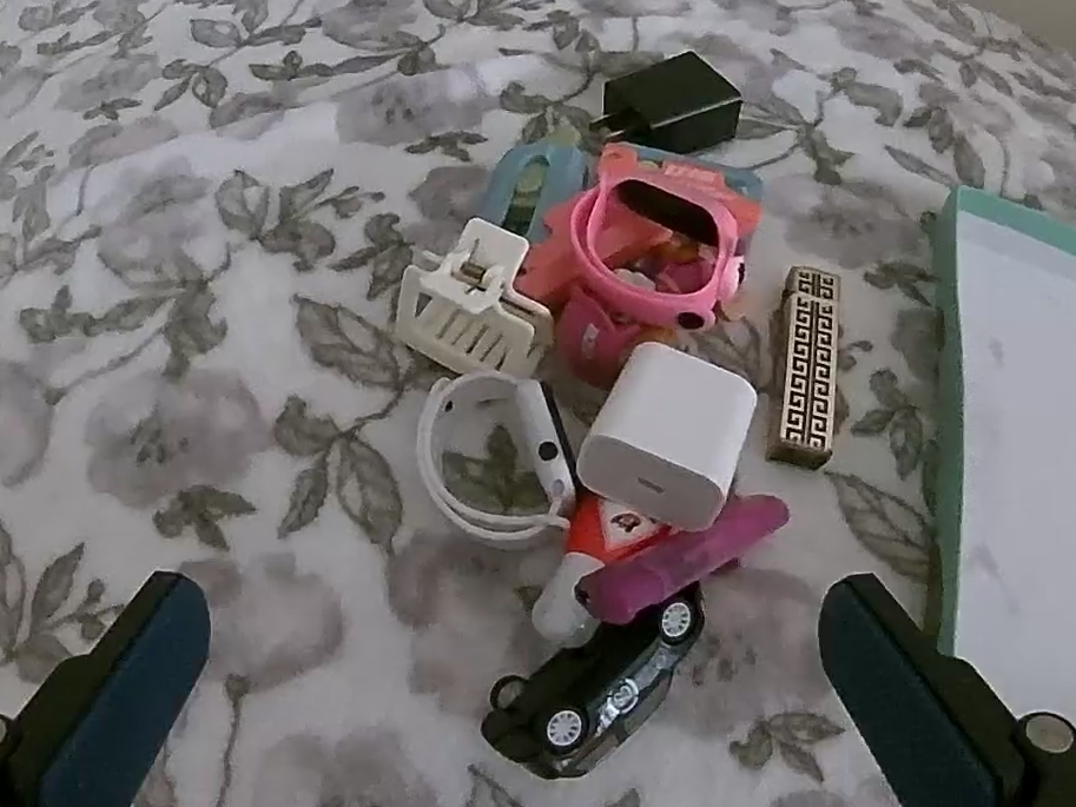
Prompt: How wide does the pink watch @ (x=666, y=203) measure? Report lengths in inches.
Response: 2.3 in

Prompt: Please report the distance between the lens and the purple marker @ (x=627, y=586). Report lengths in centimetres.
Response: 18.2 cm

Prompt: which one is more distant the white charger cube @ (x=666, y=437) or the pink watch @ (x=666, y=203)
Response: The pink watch

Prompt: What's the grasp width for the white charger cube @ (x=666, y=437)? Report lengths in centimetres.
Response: 4.2 cm

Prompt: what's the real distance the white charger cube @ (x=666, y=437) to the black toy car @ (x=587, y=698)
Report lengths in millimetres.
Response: 75 mm

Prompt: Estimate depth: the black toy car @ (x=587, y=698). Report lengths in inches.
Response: 7.0 in

